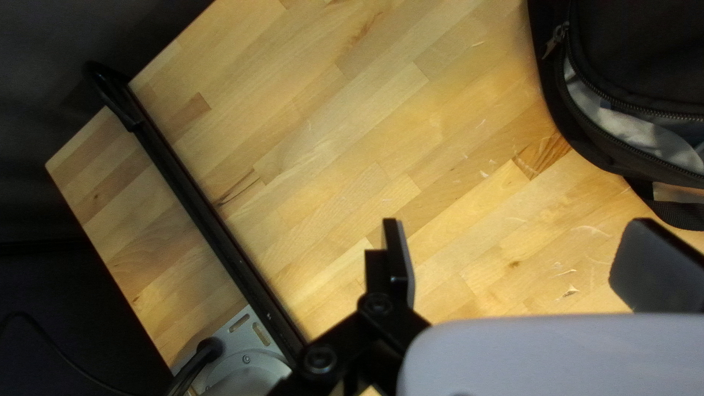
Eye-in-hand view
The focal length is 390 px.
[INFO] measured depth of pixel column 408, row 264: 11.8 centimetres
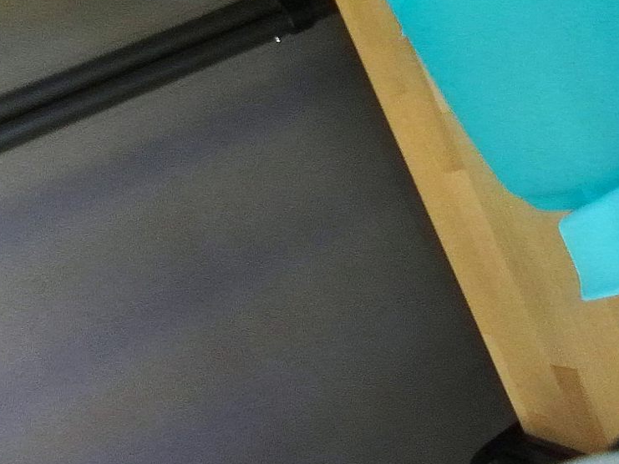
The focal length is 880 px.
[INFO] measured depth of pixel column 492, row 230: 54.3 centimetres
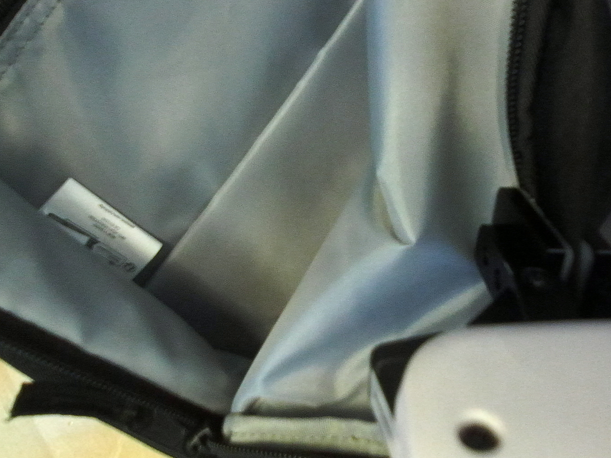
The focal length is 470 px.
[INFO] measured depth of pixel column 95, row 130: 21.0 centimetres
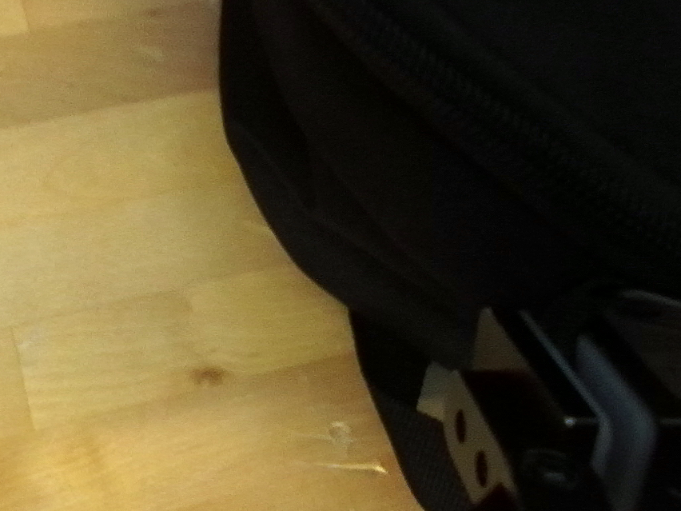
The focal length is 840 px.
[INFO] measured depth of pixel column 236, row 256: 23.2 centimetres
